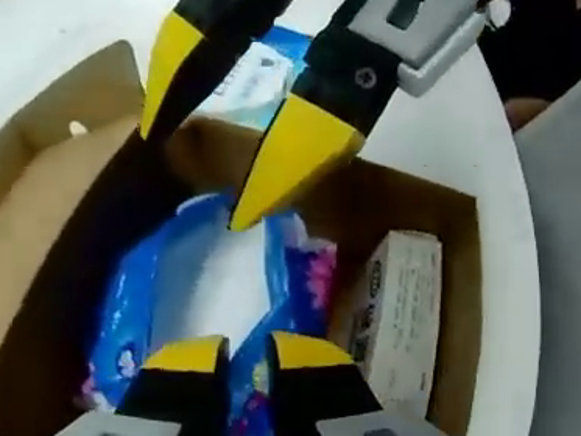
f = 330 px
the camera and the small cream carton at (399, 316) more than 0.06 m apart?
Yep
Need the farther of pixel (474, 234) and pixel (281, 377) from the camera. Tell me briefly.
I think pixel (474, 234).
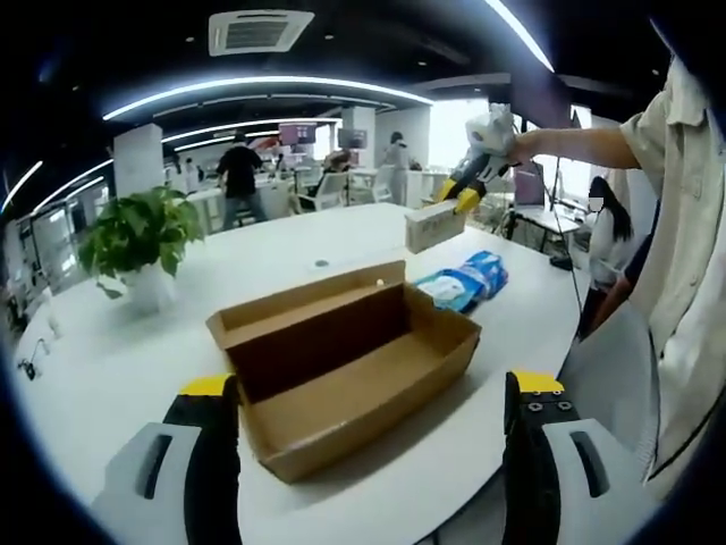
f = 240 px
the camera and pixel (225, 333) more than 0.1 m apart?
Yep
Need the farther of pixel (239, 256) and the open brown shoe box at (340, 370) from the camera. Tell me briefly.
I think pixel (239, 256).
